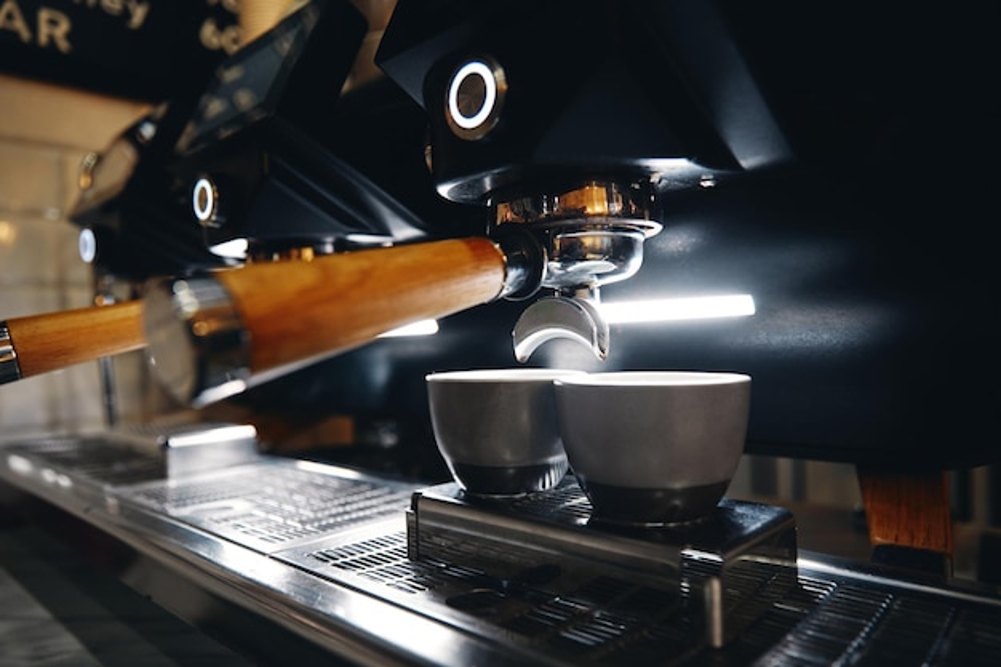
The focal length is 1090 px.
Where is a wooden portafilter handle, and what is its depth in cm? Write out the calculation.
Pixel: (317, 309)
Edge pixels: (147, 351), (541, 255)
Apparent size = sqrt((541 - 147)^2 + (351 - 255)^2) = 406 px
True size ≈ 14.0 cm
Depth = focal length * true size / apparent size = 1090 * 14.0 / 406 = 37.6 cm
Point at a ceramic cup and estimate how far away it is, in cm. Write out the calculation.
Pixel: (653, 440)
Edge pixels: (563, 442), (745, 437)
Apparent size = sqrt((745 - 563)^2 + (442 - 437)^2) = 182 px
True size ≈ 7.3 cm
Depth = focal length * true size / apparent size = 1090 * 7.3 / 182 = 43.7 cm
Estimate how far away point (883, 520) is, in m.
0.54
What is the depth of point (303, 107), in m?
0.60
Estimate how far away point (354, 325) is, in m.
0.39
